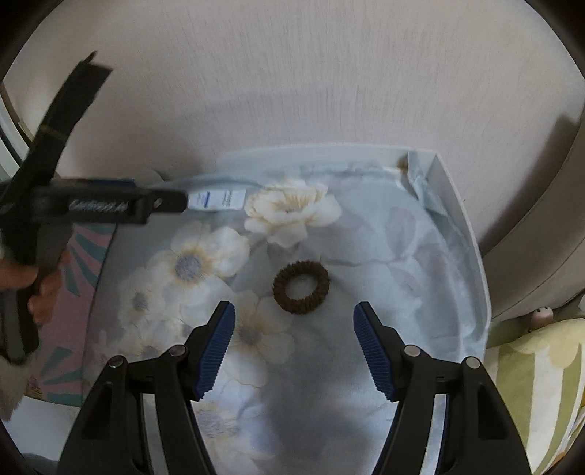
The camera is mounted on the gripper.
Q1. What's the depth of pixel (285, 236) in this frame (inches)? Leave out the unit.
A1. 8.0

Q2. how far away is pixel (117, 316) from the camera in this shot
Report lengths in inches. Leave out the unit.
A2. 8.3

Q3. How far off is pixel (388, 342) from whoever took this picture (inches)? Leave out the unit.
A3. 3.2

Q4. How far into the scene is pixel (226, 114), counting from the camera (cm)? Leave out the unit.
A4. 16.9

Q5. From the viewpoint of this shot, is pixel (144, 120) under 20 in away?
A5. Yes.

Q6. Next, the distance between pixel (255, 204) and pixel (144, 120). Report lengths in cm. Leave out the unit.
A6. 16.1

